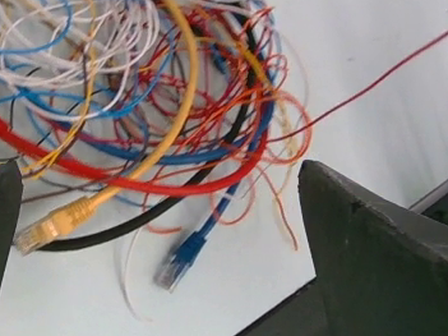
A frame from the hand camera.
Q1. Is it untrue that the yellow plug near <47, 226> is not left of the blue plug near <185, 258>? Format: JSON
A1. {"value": "yes"}

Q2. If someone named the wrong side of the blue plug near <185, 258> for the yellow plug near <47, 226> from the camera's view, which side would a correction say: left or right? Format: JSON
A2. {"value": "left"}

